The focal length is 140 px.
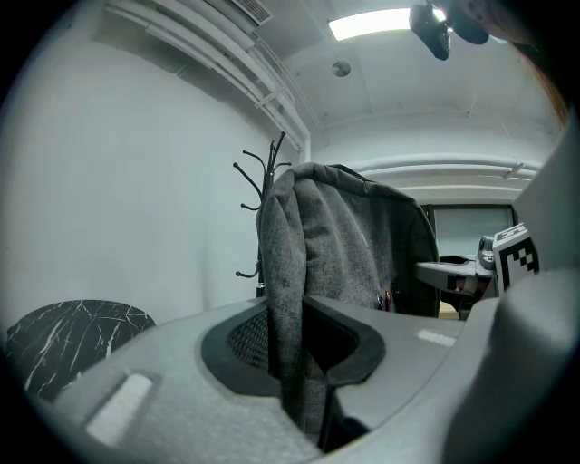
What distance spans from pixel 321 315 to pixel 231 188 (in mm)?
1411

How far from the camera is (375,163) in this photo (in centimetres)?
115.4

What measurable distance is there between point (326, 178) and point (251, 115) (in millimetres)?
1955

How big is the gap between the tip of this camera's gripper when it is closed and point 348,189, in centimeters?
14.7

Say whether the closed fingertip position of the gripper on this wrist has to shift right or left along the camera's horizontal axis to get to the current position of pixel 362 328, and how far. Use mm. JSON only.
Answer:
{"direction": "right", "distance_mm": 29}

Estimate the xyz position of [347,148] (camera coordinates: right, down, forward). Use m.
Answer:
(0.800, -1.160, 1.671)

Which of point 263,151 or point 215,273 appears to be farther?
point 263,151

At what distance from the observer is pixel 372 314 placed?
6.8 cm

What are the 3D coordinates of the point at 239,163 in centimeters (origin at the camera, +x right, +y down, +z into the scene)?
(-54.5, -71.9, 133.0)

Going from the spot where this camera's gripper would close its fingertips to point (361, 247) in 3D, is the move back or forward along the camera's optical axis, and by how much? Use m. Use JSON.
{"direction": "forward", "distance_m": 0.038}

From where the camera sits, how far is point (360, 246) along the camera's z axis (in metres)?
0.148

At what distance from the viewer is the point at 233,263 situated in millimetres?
1265

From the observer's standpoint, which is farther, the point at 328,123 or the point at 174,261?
the point at 328,123

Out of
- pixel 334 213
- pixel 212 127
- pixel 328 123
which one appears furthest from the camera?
pixel 328 123

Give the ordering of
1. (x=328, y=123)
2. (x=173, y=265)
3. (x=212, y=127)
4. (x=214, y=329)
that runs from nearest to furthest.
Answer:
(x=214, y=329) → (x=173, y=265) → (x=212, y=127) → (x=328, y=123)

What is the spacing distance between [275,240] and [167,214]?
111.9 centimetres

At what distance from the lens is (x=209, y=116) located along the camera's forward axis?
97.2cm

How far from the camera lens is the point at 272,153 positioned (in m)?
0.671

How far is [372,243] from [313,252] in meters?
0.108

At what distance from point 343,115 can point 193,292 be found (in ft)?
9.847

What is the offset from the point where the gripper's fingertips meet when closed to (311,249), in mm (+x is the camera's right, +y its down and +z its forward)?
(11, -36, 11)

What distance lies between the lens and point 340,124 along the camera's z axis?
5.826ft

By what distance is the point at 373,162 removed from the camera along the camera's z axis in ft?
3.802

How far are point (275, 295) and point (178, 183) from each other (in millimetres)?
1203

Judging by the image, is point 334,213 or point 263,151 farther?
point 263,151

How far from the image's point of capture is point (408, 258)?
0.171 meters

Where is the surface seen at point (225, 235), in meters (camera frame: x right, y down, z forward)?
(-0.611, 0.044, 1.206)
